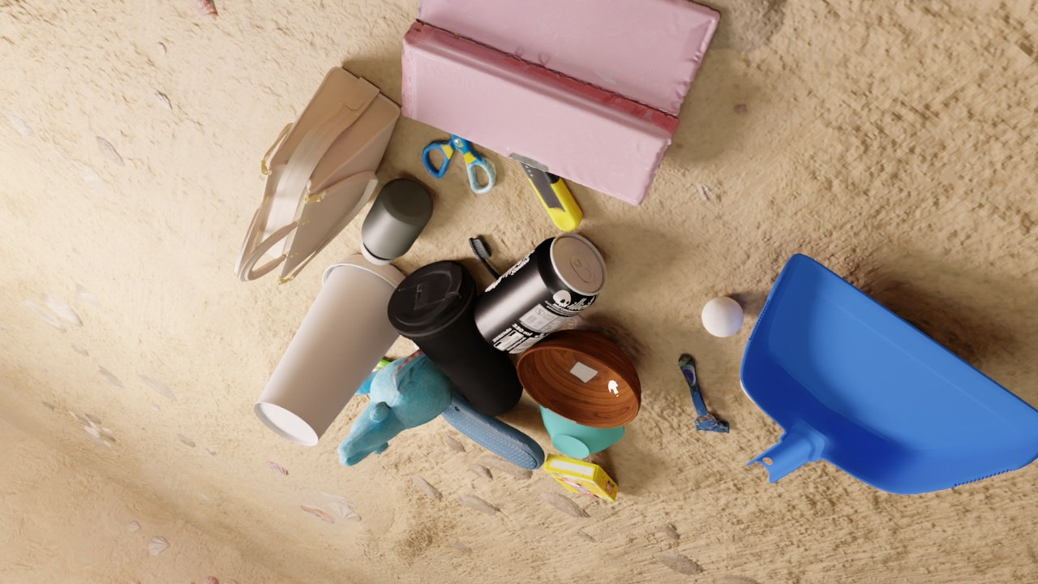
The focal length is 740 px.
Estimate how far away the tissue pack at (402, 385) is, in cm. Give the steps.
Opposite edges: (370, 389), (444, 389)
Real span across the line of sight ≈ 11.0 cm
Span in the image = 444 - 370 = 74 px
Depth = focal length · real span / span in the image = 740 · 11.0 / 74 = 110.0 cm
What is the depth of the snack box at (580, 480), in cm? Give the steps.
Opposite edges: (542, 466), (618, 487)
Real span across the line of sight ≈ 11.4 cm
Span in the image = √((618 - 542)² + (487 - 466)²) = 79 px
Depth = focal length · real span / span in the image = 740 · 11.4 / 79 = 106.8 cm
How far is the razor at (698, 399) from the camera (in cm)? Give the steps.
Opposite edges: (681, 354), (722, 432)
Real span across the line of sight ≈ 10.4 cm
Span in the image = √((722 - 681)² + (432 - 354)²) = 88 px
Depth = focal length · real span / span in the image = 740 · 10.4 / 88 = 87.5 cm
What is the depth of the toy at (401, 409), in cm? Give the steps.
Opposite edges: (337, 452), (450, 382)
Real span across the line of sight ≈ 17.2 cm
Span in the image = √((450 - 337)² + (452 - 382)²) = 133 px
Depth = focal length · real span / span in the image = 740 · 17.2 / 133 = 95.7 cm
